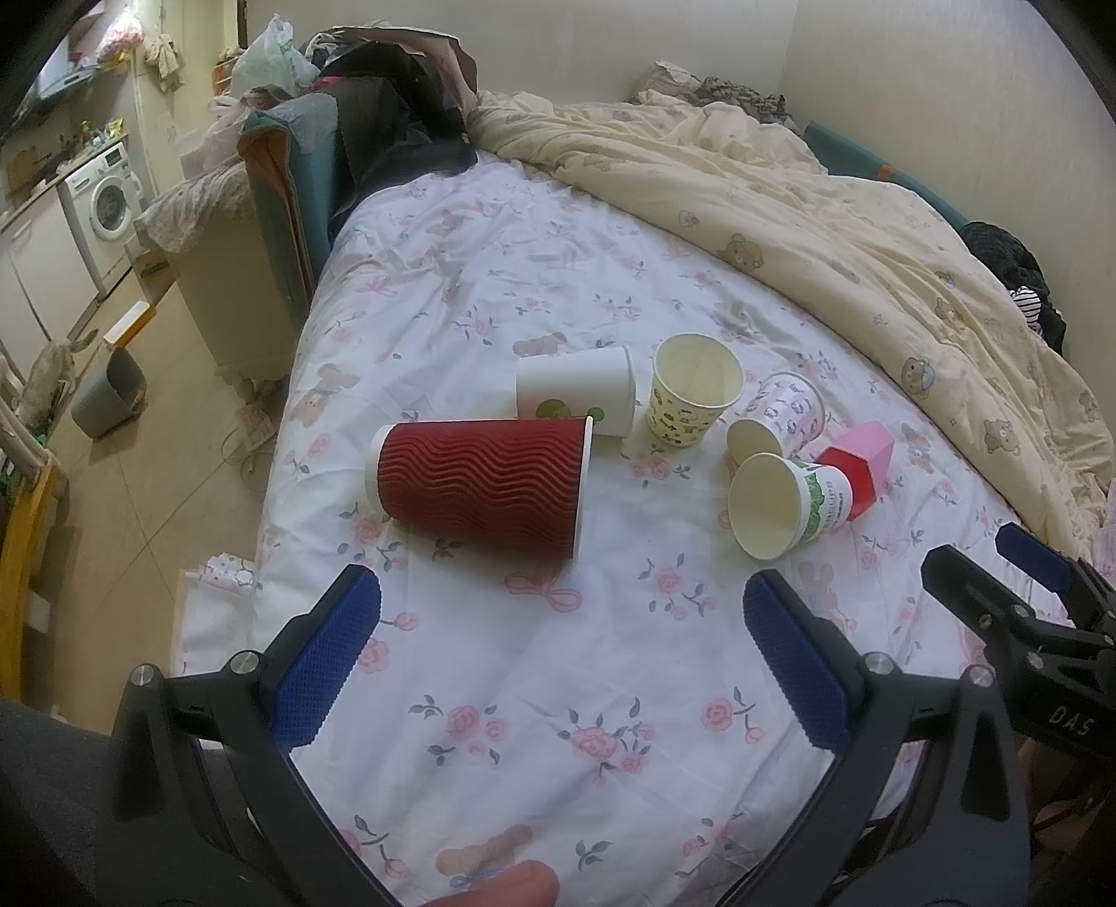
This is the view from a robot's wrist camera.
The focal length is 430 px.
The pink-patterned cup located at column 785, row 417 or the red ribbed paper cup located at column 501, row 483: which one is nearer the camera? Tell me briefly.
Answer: The red ribbed paper cup, I think.
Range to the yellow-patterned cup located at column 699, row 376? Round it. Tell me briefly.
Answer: About 12 inches.
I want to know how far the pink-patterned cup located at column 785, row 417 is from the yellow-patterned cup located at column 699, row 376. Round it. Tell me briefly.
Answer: Estimated: 3 inches.
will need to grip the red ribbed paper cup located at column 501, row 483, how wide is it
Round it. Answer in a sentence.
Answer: It measures about 3 inches.
